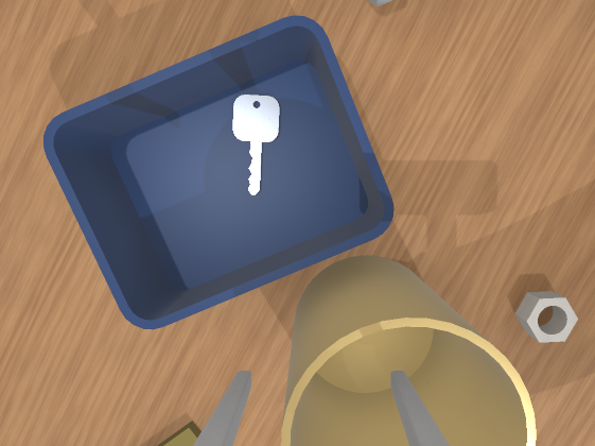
- Horizontal and vertical move so the jaws point at the key at [256, 129]?
- left by 36 mm, up by 88 mm
- Does the direction the gripper faces take it within 40 mm of the bin at [192, 174]?
- nope
- Along the approach axis, how far is the bin at [192, 174] ahead of the jaws?
- about 110 mm
- Could you work out how far sideways the hand needs to shift to line up with the nut at [557, 321]?
- right by 139 mm
- Work out how far left or right the mug at [359, 377] is from the claw.
- right by 23 mm
- Which one are the fingertips closer to: the spot at [489, 10] or the spot at [193, 413]?
- the spot at [193, 413]
